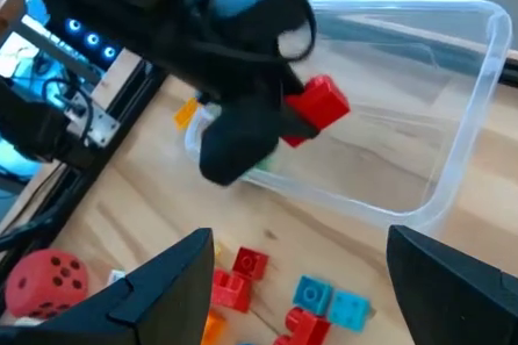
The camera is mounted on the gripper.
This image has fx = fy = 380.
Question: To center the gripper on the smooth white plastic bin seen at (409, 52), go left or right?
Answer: That's right.

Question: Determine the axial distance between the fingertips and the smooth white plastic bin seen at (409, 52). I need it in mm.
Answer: 399 mm ahead.

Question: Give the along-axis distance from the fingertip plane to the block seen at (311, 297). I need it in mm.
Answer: Approximately 233 mm.

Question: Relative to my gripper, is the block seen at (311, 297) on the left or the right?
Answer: Going by the photo, right.

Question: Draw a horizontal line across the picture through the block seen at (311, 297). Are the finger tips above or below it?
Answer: In the picture, the finger tips are above the block seen at (311, 297).

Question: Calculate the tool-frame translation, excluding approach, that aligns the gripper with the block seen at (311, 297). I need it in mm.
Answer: It's 31 mm right and 194 mm down in the gripper's frame.

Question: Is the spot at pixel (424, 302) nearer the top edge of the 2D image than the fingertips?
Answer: No.

